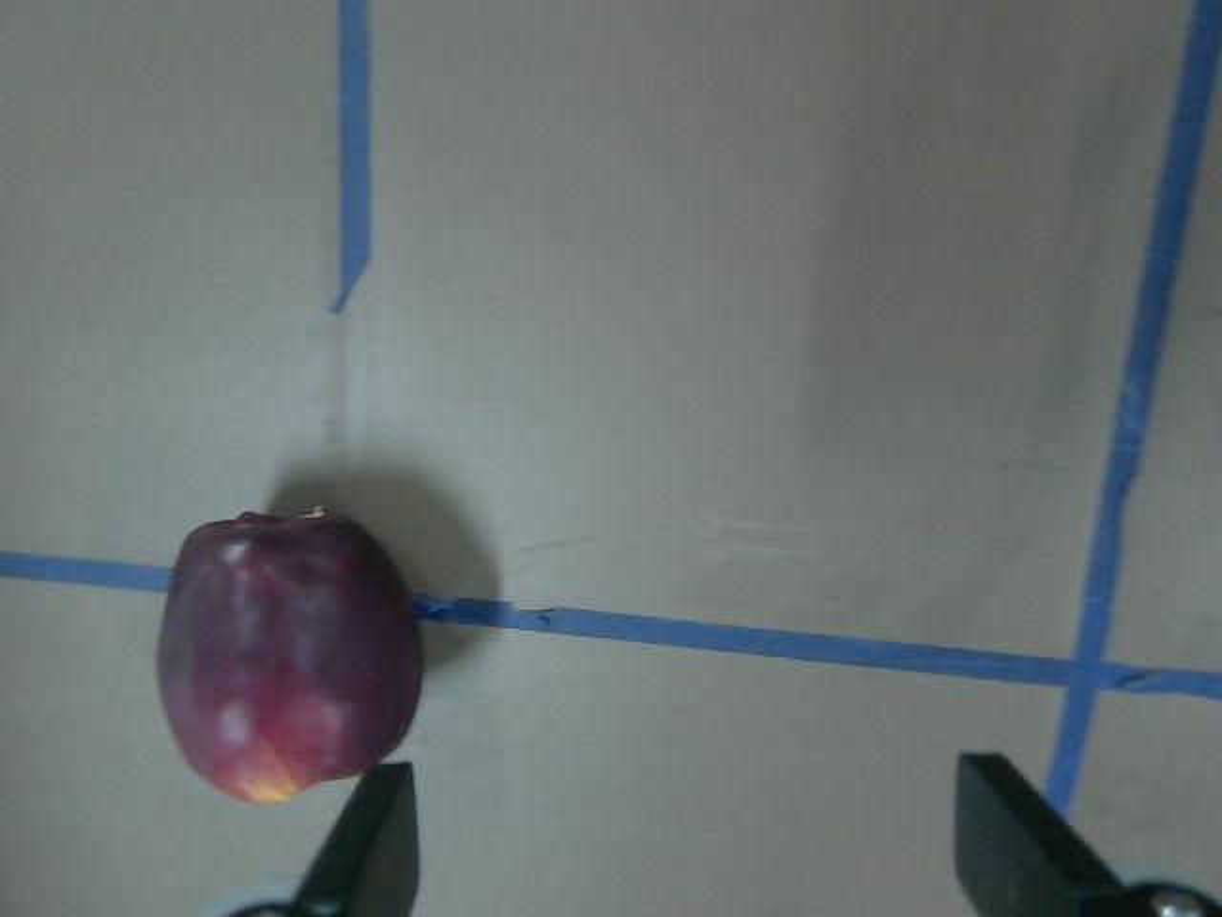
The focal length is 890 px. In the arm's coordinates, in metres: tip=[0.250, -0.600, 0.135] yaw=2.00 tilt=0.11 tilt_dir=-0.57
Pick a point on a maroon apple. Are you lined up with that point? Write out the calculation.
Maroon apple: pixel (291, 658)
Spot straight below the gripper: (691, 562)
Error right in the picture ≈ -0.111 m
Error up in the picture ≈ -0.013 m
Picture right, in the arm's axes = (cos(yaw), sin(yaw)) = (cos(2.00), sin(2.00)) = (-0.416, 0.909)
Picture up, in the arm's axes = (-sin(yaw), cos(yaw)) = (-0.909, -0.416)
Move = error right · picture right + error up · picture up = -0.111 · (-0.416, 0.909) + (-0.013) · (-0.909, -0.416) = (0.058, -0.095) m
New position = tip + move = (0.250, -0.600) + (0.058, -0.095) = (0.308, -0.695) m
Length of the move = √(0.058² + (-0.095)²) = 0.111 m
Lined up (within 0.02 m)? 0.111 ≥ 0.02, so no
